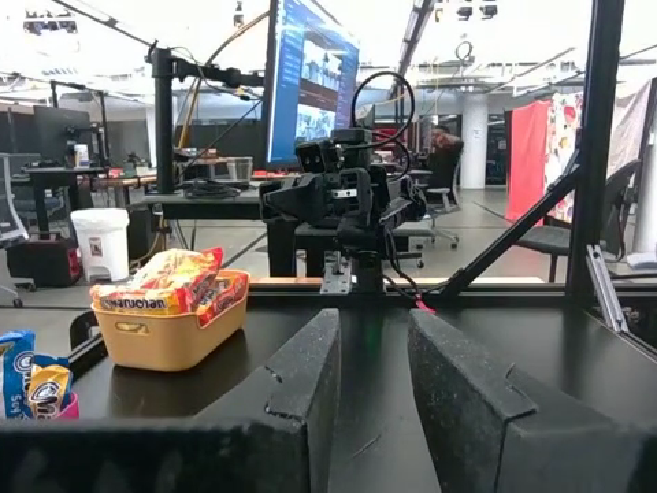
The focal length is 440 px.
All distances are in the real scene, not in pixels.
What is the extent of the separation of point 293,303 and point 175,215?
1.944ft

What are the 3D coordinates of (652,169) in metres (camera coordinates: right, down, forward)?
(2.743, -0.655, 3.686)

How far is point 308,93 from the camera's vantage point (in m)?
1.172

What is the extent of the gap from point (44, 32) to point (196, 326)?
532.0cm

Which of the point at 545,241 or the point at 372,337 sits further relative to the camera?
the point at 545,241

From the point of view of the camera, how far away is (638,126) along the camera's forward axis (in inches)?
146.09

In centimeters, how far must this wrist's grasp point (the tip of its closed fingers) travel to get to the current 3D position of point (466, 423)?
4.1

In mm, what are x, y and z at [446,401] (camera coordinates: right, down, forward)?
(21, 28, 79)

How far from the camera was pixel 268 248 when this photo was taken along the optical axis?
3.909 ft

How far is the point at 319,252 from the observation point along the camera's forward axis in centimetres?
117.2

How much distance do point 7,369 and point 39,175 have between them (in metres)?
3.936

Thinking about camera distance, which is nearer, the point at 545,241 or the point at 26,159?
the point at 545,241

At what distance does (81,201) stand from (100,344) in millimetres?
3968

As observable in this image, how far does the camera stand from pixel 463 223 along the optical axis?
4465mm

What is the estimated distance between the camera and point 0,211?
317.1cm

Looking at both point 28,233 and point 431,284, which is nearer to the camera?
point 431,284

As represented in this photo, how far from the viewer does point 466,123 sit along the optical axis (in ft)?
15.389

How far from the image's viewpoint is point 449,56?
4.589m

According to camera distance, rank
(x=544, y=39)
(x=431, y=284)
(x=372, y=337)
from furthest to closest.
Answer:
(x=544, y=39)
(x=431, y=284)
(x=372, y=337)

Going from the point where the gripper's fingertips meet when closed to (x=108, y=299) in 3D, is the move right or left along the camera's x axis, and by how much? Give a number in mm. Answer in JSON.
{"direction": "left", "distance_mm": 265}

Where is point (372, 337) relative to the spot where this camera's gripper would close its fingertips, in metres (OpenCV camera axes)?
(0.050, 0.106, 0.505)

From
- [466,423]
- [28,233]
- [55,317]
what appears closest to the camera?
[466,423]

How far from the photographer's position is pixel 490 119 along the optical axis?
15.771 ft

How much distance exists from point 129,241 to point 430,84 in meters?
3.344

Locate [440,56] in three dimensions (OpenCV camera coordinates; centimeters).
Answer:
(116.2, -196.9, 459.2)

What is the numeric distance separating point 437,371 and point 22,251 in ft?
13.349

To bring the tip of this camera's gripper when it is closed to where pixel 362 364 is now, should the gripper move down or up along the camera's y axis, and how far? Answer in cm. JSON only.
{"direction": "down", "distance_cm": 12.4}
